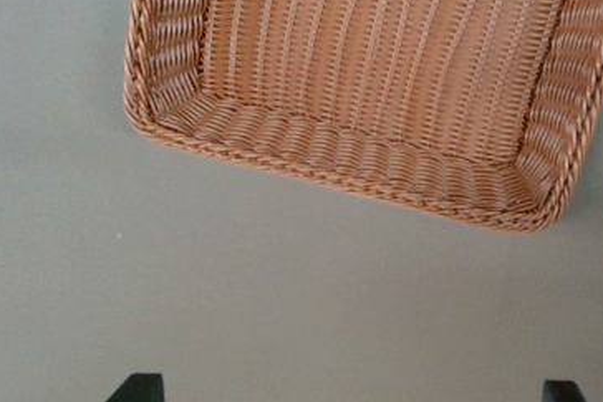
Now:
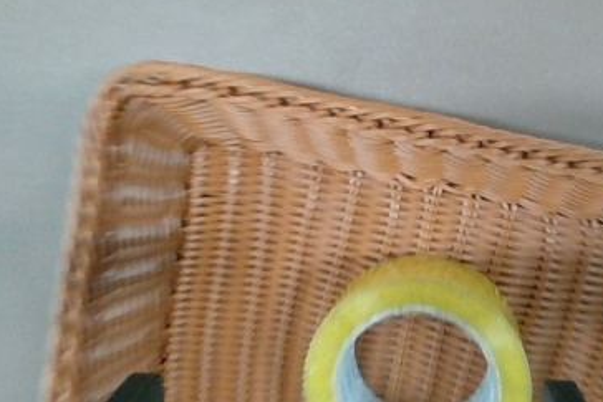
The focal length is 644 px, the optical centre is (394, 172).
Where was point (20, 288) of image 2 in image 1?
out of view
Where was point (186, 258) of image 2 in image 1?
out of view
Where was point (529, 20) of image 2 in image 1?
out of view
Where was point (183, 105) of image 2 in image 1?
out of view
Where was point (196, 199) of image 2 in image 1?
out of view
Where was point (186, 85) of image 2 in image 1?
out of view
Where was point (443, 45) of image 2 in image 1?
out of view
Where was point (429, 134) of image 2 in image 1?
out of view
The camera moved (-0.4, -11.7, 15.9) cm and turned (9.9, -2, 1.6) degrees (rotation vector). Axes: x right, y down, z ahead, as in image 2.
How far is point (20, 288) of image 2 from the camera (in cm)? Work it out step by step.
Same point in image 1: out of view, so can't triangulate
Depth by eye ≈ 38.3 cm
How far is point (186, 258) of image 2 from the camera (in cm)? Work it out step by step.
Same point in image 1: out of view, so can't triangulate
Depth by eye ≈ 37.0 cm
